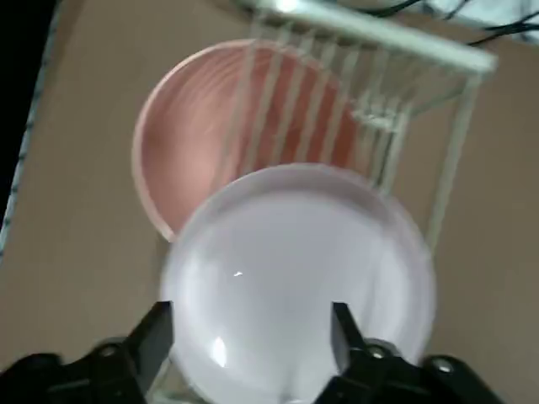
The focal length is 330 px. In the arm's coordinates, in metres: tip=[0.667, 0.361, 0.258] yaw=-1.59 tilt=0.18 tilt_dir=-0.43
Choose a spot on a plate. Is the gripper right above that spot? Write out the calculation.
Plate: at (296, 278)
Going straight down, the gripper lands at: (253, 280)
Gap right in the picture ≈ 0.031 m
Gap up in the picture ≈ 0.002 m
Picture right, in the arm's axes = (cos(yaw), sin(yaw)) = (cos(-1.59), sin(-1.59)) = (-0.019, -1.000)
Picture up, in the arm's axes = (-sin(yaw), cos(yaw)) = (1.000, -0.019)
Move = gap right × picture right + gap up × picture up = 0.031 × (-0.019, -1.000) + 0.002 × (1.000, -0.019) = (0.001, -0.031) m
Target = tip + move = (0.667, 0.361) + (0.001, -0.031) = (0.668, 0.330) m
Length of the move = √(0.001² + (-0.031)²) = 0.031 m
Lined up (within 0.02 m)? 0.031 ≥ 0.02, so no
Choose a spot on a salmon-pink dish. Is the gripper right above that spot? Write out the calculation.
Salmon-pink dish: at (211, 127)
Going straight down, the gripper lands at: (253, 280)
Gap right in the picture ≈ -0.045 m
Gap up in the picture ≈ 0.144 m
Picture right, in the arm's axes = (cos(yaw), sin(yaw)) = (cos(-1.59), sin(-1.59)) = (-0.019, -1.000)
Picture up, in the arm's axes = (-sin(yaw), cos(yaw)) = (1.000, -0.019)
Move = gap right × picture right + gap up × picture up = -0.045 × (-0.019, -1.000) + 0.144 × (1.000, -0.019) = (0.145, 0.042) m
Target = tip + move = (0.667, 0.361) + (0.145, 0.042) = (0.812, 0.403) m
Length of the move = √(0.145² + 0.042²) = 0.151 m
Lined up (within 0.02 m)? 0.151 ≥ 0.02, so no
